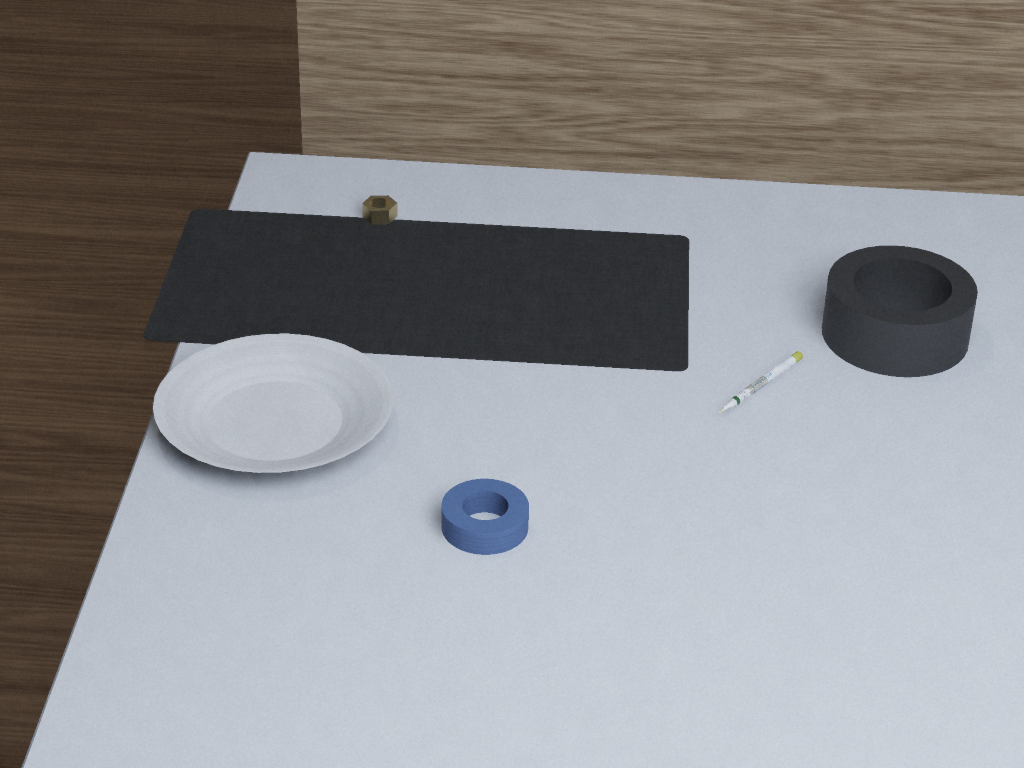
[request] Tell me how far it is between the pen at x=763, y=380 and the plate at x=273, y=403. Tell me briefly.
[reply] It comes to 0.37m.
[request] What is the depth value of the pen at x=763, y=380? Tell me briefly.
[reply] Around 1.61m.
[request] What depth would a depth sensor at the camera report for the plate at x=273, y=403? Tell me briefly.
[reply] I'd say 1.58m.
